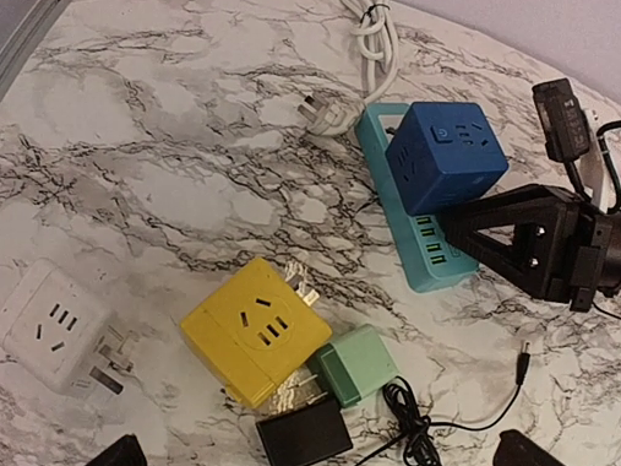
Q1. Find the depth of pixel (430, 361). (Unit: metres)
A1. The camera is 0.284 metres from pixel (430, 361).

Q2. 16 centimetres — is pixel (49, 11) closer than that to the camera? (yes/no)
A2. No.

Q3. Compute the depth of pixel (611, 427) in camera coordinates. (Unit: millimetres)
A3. 293 millimetres or so.

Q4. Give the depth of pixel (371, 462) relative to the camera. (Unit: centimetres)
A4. Close to 24.3 centimetres.

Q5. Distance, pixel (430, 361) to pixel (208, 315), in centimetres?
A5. Close to 16.8 centimetres.

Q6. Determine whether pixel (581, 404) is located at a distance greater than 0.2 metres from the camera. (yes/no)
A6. Yes.

